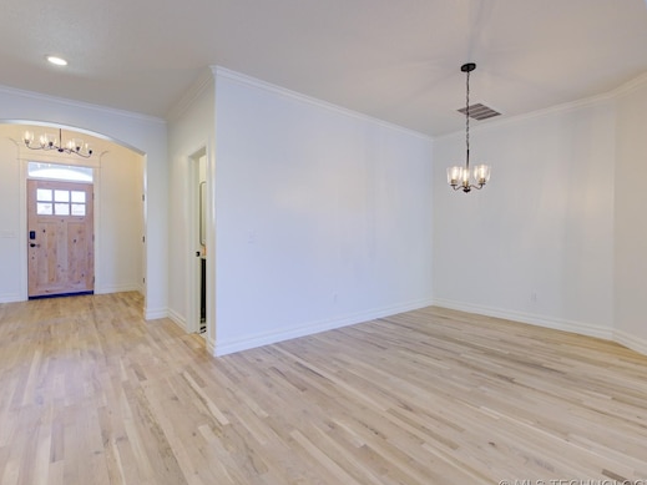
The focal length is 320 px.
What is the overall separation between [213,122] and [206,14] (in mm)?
1062

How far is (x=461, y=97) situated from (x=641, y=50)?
160 cm

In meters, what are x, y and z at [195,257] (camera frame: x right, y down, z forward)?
(-1.64, 0.19, 4.16)

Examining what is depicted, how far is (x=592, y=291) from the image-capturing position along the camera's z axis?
3.97 meters

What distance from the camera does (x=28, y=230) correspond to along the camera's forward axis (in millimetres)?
5962

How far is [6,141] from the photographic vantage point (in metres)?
5.65

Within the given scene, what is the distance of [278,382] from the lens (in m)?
2.79

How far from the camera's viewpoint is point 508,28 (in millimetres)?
2555

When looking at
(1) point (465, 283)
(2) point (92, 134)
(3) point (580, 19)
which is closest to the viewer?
(3) point (580, 19)

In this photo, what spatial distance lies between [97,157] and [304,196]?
510 centimetres

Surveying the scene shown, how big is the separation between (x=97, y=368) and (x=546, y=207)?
5571mm

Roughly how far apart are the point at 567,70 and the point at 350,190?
2.67 meters

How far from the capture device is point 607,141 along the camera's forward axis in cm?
383

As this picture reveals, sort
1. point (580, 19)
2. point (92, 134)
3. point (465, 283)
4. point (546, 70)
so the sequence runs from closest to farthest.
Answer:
1. point (580, 19)
2. point (546, 70)
3. point (92, 134)
4. point (465, 283)

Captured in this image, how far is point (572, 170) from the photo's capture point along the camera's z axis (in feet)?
13.5

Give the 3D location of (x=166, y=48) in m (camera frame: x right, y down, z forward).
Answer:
(-1.41, -1.75, 2.88)

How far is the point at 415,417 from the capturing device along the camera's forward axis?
227 cm

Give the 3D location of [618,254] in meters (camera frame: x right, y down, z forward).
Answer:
(3.48, 0.14, 3.74)

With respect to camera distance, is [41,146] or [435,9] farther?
[41,146]

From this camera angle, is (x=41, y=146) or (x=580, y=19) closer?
(x=580, y=19)

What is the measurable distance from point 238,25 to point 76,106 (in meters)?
2.94

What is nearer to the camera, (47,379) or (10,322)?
(47,379)

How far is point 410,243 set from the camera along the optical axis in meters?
5.35
